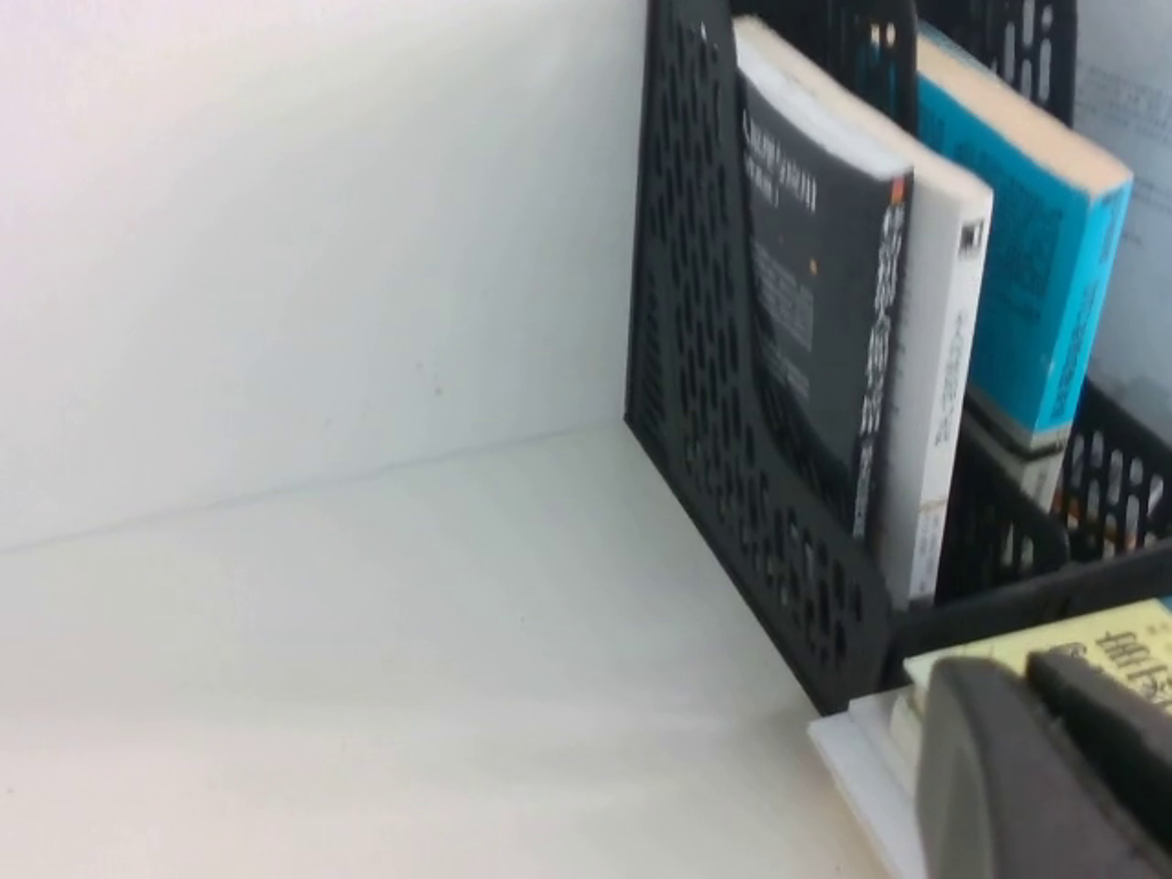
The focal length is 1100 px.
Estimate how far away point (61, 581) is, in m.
0.568
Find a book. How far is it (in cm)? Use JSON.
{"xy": [828, 184], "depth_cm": 39.4}
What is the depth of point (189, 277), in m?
0.535
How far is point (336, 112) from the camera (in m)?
0.518
